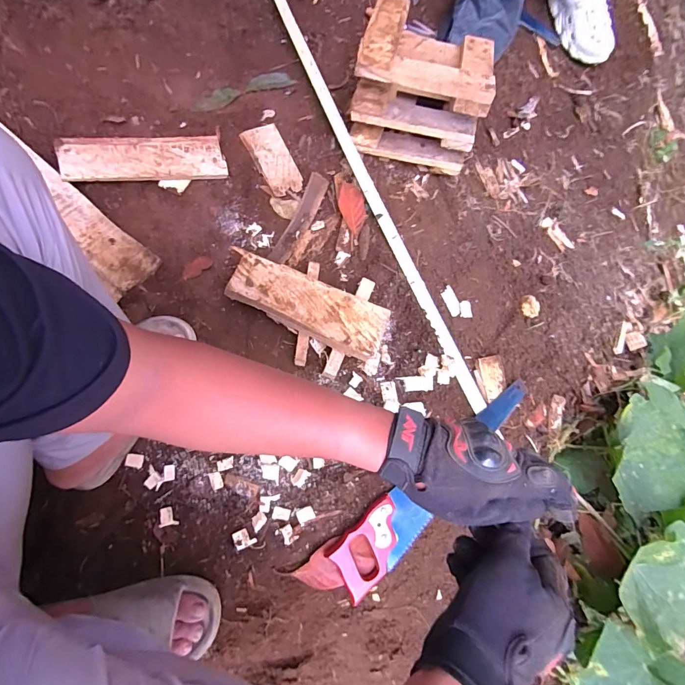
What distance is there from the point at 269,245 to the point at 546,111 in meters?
0.795

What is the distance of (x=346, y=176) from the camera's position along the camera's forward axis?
0.802m

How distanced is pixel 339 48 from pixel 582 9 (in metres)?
0.667

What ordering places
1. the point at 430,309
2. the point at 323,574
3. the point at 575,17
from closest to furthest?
the point at 323,574
the point at 430,309
the point at 575,17

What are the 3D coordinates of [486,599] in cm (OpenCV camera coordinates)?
(10.4, 18.6, 28.8)

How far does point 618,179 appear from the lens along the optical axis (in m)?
1.011

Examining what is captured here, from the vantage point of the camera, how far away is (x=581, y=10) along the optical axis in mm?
1016

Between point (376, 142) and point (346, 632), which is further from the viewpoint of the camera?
point (376, 142)

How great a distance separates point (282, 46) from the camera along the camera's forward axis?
2.871ft

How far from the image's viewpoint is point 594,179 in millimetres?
964

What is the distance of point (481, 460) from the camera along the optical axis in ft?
1.075

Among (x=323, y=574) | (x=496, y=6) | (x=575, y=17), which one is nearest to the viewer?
(x=323, y=574)

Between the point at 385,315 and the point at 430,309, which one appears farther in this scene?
the point at 430,309

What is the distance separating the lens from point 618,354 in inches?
36.63

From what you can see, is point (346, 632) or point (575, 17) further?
point (575, 17)

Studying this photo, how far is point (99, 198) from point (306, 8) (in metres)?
0.683

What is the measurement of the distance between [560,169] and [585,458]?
0.649 m

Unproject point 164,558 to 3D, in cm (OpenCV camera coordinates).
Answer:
(-27.2, 32.8, 59.8)

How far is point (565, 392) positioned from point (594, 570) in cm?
32.1

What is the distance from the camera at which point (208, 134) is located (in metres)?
0.780

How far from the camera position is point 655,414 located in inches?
28.53

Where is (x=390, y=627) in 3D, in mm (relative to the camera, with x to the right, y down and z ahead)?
(77, 458, 639)

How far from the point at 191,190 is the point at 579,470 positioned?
0.928 m
